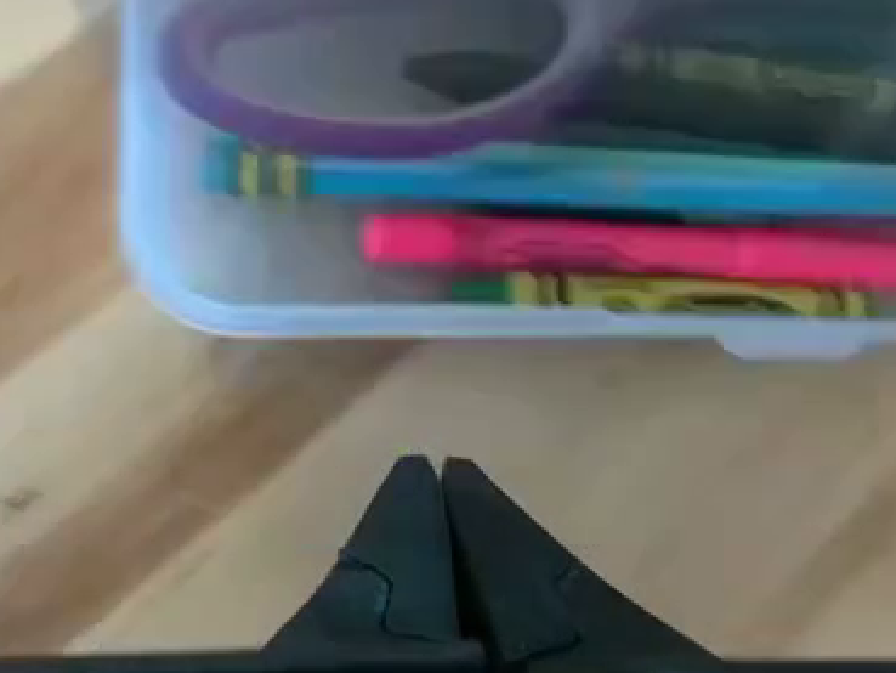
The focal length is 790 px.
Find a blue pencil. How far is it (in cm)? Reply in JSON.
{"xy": [586, 178], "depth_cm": 13.3}
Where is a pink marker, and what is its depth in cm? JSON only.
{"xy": [889, 258], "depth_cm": 14.8}
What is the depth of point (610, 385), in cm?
16.4
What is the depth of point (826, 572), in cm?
16.9
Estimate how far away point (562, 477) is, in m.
0.159
